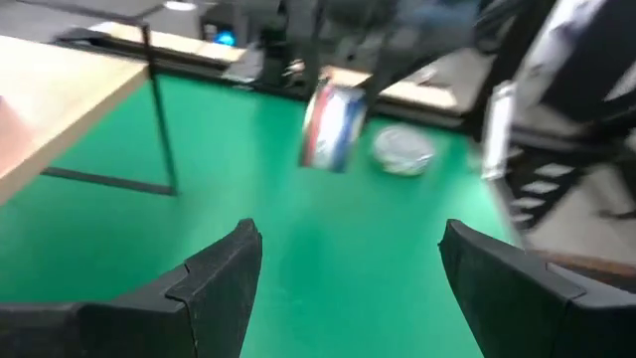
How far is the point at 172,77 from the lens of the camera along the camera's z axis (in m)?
0.556

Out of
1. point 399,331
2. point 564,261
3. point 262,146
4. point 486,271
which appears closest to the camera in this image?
point 486,271

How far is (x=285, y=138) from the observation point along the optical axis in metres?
0.475

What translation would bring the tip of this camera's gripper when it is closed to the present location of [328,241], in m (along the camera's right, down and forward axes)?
(-0.002, 0.044, 0.238)

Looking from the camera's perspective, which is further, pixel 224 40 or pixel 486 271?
pixel 224 40

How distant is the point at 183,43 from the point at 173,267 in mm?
546

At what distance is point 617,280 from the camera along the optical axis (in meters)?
1.593

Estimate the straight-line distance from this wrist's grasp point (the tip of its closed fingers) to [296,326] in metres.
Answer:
0.196

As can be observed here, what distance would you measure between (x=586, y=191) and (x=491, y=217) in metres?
2.382

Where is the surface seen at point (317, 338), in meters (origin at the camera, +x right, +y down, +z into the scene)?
(-0.003, 0.131, 0.269)

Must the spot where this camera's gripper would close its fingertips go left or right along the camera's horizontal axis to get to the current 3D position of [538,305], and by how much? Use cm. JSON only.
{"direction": "right", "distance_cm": 3.3}

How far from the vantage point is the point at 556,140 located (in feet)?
1.915

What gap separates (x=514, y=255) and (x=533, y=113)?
11.670ft

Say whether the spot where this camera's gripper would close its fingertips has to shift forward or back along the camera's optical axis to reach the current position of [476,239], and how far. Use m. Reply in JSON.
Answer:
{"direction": "back", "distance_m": 0.022}

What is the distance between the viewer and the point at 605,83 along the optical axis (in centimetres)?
255.7

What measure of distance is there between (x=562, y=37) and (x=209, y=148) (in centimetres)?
392.2

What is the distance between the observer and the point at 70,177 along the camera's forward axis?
1.161 ft

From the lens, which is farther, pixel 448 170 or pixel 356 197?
pixel 448 170

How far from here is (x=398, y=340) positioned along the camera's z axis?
27.9 cm

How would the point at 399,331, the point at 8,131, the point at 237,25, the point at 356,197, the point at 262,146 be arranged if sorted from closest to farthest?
the point at 8,131 → the point at 399,331 → the point at 356,197 → the point at 262,146 → the point at 237,25

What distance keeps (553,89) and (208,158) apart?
11.609 feet

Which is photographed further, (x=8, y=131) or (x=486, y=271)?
(x=8, y=131)

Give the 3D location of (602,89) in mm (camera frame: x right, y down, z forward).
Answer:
(2285, -749, 2582)

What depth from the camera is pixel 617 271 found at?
1639 millimetres

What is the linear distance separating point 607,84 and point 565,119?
40.5 centimetres

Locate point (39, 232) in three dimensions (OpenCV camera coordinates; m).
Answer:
(-0.265, 0.047, 0.299)

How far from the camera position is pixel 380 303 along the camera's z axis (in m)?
0.302
